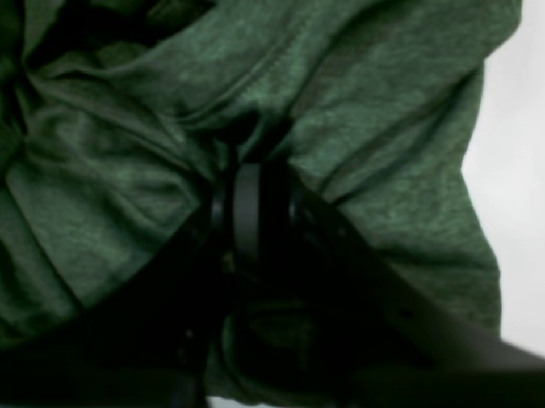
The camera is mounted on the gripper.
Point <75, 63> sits 0.11 m from the camera.
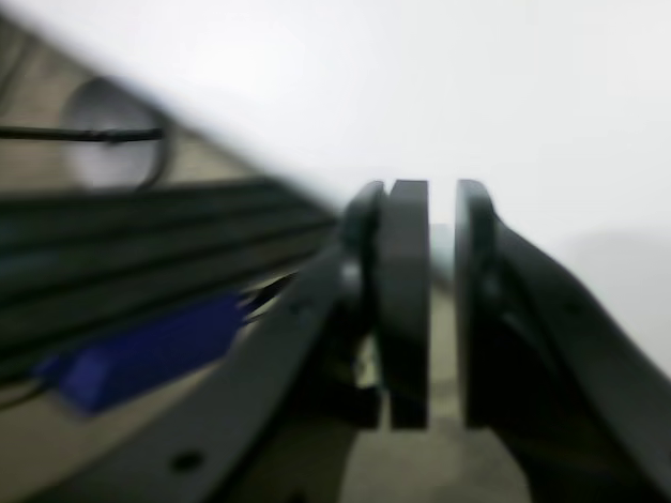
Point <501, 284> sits 0.09 m from the camera.
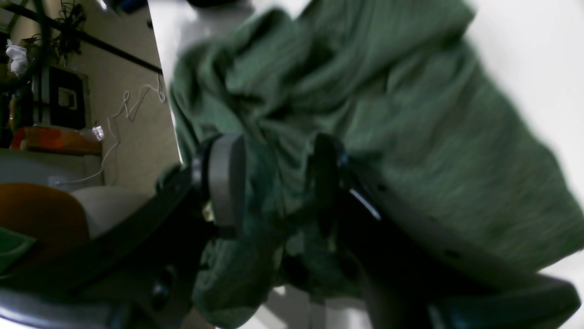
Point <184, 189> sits 0.08 m from the camera.
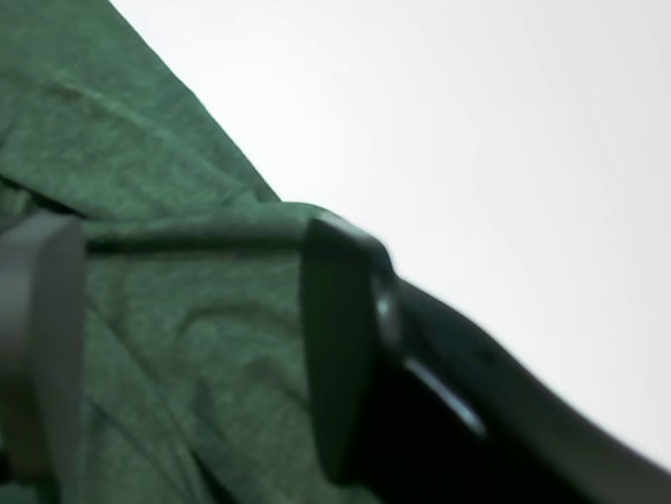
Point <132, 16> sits 0.27 m from the camera.
